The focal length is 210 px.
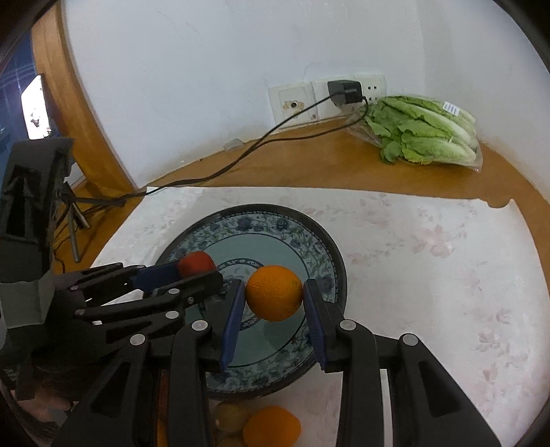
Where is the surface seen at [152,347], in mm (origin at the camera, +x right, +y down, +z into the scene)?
(-47, 45, 63)

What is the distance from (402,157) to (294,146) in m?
0.174

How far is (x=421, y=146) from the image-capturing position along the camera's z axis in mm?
227

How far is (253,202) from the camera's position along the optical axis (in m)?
0.254

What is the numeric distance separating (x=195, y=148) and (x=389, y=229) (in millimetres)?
369

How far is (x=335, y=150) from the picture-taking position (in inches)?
11.85

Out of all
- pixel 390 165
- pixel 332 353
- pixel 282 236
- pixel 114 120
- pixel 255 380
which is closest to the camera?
pixel 332 353

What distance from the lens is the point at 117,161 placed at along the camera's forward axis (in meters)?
0.332

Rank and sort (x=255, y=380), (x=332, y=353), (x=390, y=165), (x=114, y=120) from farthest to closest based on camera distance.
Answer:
(x=114, y=120) → (x=390, y=165) → (x=255, y=380) → (x=332, y=353)

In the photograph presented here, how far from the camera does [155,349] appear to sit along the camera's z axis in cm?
6.2

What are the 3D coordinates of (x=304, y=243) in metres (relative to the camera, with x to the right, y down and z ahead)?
(0.025, 0.010, 0.178)

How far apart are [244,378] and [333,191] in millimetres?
206

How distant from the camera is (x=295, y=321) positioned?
0.453 ft

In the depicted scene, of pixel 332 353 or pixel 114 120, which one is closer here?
pixel 332 353

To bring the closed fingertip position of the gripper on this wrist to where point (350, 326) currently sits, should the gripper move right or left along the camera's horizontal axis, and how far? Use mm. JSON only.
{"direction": "right", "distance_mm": 28}

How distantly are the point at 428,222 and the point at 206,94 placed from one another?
39.1cm

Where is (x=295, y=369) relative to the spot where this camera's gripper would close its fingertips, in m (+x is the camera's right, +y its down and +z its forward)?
(0.011, 0.045, -0.023)

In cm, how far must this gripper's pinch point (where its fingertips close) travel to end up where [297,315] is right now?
3.0

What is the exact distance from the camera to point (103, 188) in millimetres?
347

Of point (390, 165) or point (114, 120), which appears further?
point (114, 120)

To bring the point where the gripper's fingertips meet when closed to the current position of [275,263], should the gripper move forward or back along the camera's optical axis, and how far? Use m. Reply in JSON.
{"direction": "forward", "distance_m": 0.048}

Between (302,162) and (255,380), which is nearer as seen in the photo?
(255,380)

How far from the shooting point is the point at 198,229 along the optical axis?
211mm

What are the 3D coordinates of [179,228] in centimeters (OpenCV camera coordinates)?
(-12.0, -0.4, 25.0)

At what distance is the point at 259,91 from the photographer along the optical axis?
33.1cm

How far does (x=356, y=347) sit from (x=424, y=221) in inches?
6.68

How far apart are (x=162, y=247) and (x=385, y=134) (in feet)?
1.124
